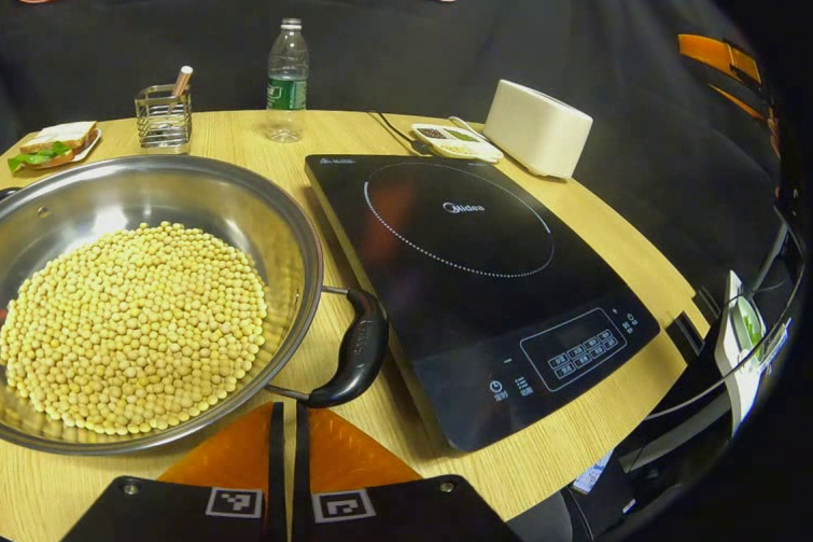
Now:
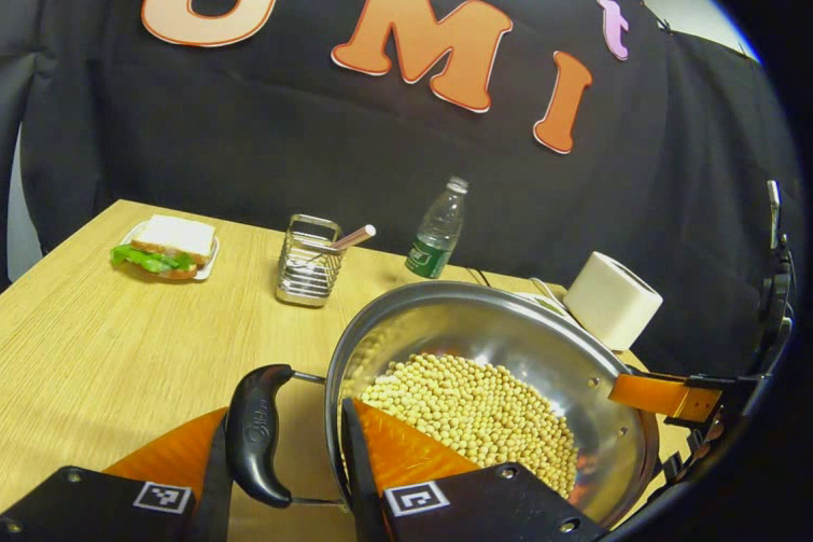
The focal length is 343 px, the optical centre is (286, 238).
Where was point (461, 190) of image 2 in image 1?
[295, 26]
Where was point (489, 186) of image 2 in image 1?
[370, 37]
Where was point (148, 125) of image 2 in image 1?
[41, 70]
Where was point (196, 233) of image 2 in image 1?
[75, 128]
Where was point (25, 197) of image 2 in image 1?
out of view
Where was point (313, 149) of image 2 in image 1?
[181, 43]
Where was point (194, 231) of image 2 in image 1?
[74, 127]
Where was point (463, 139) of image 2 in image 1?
[326, 0]
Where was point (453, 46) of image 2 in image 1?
out of view
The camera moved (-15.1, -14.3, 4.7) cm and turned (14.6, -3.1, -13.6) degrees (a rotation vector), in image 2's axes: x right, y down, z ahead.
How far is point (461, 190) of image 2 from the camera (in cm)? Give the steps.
Same point in image 1: (295, 26)
Lens distortion: too large to triangulate
Depth ≈ 45.8 cm
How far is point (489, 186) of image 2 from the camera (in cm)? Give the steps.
Same point in image 1: (370, 37)
Lens distortion: too large to triangulate
Depth ≈ 71.9 cm
